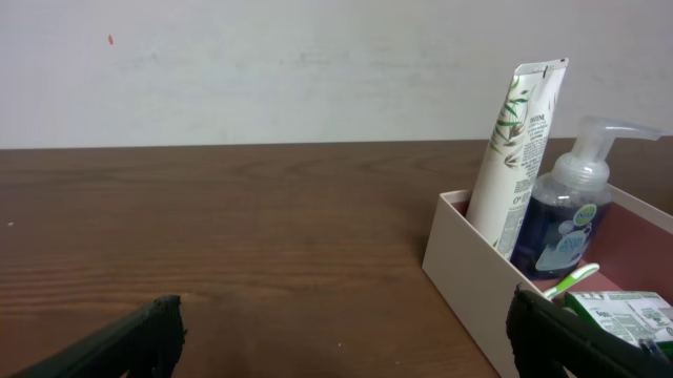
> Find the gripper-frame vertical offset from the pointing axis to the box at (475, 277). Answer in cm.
down by 11.0
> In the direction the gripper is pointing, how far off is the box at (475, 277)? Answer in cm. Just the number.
14.2
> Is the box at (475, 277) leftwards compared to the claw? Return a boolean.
false
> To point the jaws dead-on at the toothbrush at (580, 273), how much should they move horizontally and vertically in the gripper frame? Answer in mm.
right by 252 / down by 162
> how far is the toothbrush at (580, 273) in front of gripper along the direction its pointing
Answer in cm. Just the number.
20.8
